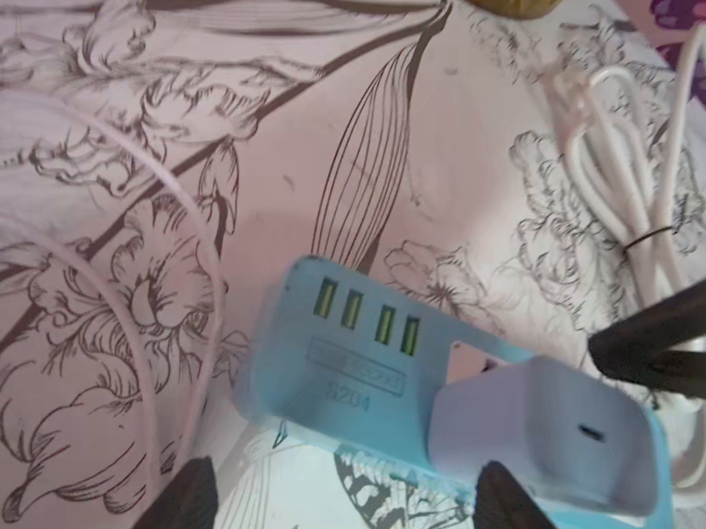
Is the blue power strip less than 0.04 m from the gripper's fingertips?
Answer:
no
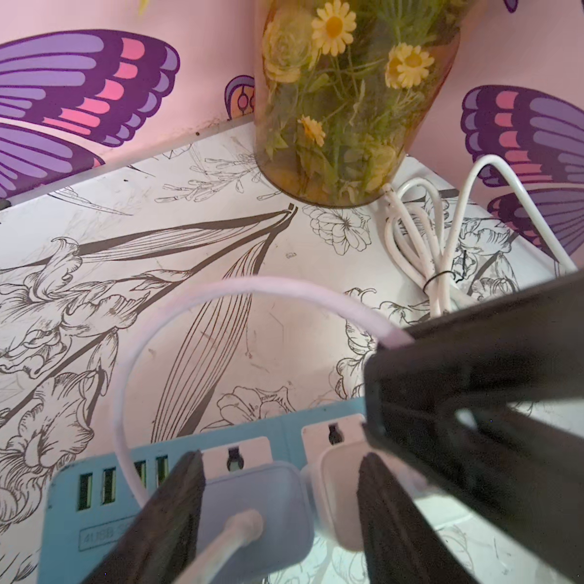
Is the blue power strip less than 0.05 m from the gripper's fingertips?
Answer:
no
